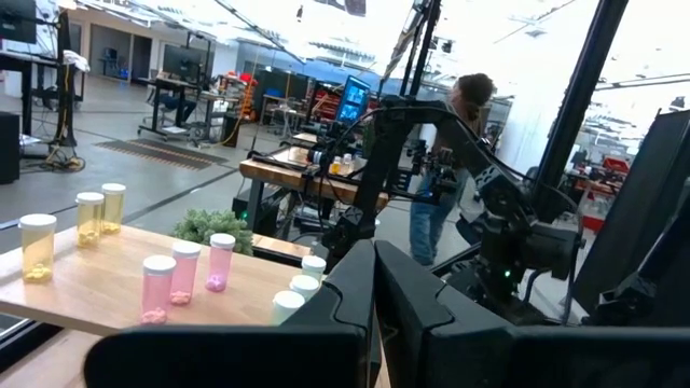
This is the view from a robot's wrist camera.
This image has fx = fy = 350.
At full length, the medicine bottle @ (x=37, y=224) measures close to 6.8 cm.
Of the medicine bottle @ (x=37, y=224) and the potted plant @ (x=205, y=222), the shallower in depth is the medicine bottle.
